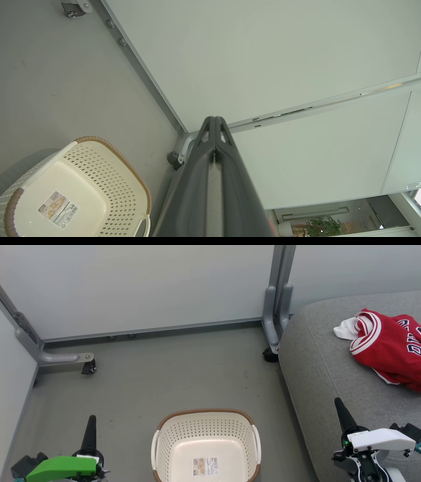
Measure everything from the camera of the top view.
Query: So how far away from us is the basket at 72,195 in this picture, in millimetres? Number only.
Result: 426
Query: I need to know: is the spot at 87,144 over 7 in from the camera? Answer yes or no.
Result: yes
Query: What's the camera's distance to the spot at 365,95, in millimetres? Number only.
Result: 753
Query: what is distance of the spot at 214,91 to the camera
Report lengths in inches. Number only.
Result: 31.8
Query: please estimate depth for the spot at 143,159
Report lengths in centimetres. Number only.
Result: 70.7
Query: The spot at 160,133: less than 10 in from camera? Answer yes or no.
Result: no
